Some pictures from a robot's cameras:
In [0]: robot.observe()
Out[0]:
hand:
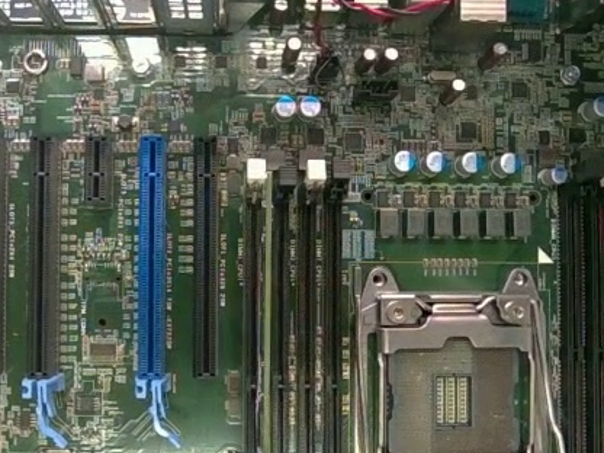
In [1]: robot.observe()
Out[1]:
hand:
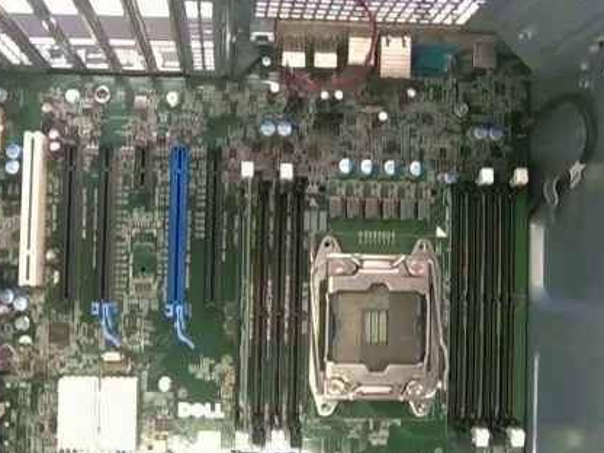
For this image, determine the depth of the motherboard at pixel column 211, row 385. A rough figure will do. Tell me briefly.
326 millimetres.

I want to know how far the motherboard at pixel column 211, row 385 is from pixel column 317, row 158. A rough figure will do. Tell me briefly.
Roughly 148 millimetres.

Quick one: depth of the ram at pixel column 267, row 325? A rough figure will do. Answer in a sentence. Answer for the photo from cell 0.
It's about 219 millimetres away.

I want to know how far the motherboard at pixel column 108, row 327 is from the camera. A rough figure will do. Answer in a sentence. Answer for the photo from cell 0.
It's about 213 millimetres away.

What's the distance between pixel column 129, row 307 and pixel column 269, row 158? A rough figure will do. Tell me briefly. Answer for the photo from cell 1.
Close to 120 millimetres.

